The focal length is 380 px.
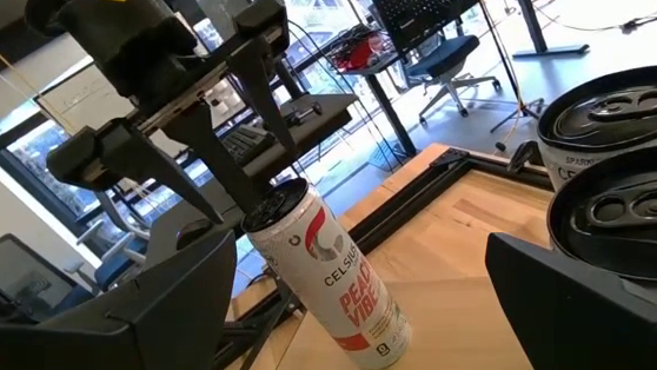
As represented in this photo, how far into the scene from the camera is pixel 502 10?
3390 mm

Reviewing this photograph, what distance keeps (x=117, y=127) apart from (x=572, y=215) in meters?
0.251

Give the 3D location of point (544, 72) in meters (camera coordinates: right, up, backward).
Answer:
(1.570, 0.818, -2.721)

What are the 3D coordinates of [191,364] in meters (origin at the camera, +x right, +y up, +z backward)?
(-0.029, -0.037, -0.080)

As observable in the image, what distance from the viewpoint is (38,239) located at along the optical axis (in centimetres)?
298.6

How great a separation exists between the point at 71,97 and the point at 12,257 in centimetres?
117.0

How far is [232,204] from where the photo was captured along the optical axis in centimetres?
109.9

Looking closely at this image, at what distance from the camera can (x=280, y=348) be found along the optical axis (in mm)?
614

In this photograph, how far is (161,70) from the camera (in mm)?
249

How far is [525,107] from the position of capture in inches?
94.40

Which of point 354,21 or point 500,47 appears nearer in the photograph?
point 500,47

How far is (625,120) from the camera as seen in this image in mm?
137

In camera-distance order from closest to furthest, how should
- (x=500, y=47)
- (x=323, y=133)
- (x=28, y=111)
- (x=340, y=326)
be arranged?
1. (x=340, y=326)
2. (x=323, y=133)
3. (x=500, y=47)
4. (x=28, y=111)

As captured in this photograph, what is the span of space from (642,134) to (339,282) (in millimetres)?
187

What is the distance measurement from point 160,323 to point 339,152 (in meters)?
3.624

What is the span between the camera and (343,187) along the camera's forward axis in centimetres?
300.5

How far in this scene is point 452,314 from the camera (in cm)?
30.6

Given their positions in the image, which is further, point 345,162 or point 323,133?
point 345,162

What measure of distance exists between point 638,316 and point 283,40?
0.887 feet

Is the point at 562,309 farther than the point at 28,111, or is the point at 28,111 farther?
the point at 28,111

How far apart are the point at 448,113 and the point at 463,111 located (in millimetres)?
175

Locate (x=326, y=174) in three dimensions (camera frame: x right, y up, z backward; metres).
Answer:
(-0.014, 0.091, -3.411)

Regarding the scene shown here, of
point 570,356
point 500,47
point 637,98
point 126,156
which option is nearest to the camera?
point 570,356
